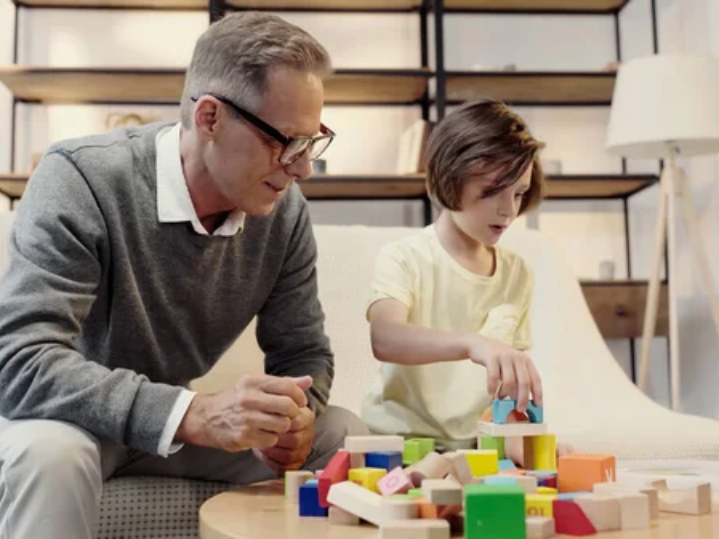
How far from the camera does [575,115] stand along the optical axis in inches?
165

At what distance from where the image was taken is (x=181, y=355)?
4.91 ft

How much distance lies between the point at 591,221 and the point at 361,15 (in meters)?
1.37

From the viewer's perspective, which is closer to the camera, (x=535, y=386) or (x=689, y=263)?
(x=535, y=386)

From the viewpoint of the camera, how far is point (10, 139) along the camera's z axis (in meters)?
3.99

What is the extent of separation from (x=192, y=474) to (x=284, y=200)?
480mm

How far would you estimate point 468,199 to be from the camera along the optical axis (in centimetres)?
161

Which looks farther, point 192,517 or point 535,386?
point 192,517

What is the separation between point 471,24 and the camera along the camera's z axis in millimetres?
4144

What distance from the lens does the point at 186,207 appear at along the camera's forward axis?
1407 mm

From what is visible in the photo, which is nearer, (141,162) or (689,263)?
(141,162)

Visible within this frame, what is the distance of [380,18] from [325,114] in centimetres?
50

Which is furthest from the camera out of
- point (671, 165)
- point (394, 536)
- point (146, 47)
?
point (146, 47)

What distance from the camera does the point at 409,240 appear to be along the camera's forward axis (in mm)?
1710

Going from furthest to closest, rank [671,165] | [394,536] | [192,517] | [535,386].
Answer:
1. [671,165]
2. [192,517]
3. [535,386]
4. [394,536]

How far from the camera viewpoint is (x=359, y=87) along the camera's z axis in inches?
153

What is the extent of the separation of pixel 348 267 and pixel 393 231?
191mm

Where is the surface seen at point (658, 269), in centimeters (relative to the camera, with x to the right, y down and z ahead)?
(106, 0, 330)

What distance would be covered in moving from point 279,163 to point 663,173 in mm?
2297

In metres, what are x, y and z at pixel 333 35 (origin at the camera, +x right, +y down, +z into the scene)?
(-0.11, -1.03, 4.13)

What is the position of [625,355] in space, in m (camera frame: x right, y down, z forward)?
(1.16, 0.38, 4.06)

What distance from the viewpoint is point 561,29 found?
4183 mm

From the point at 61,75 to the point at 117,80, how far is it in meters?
0.21
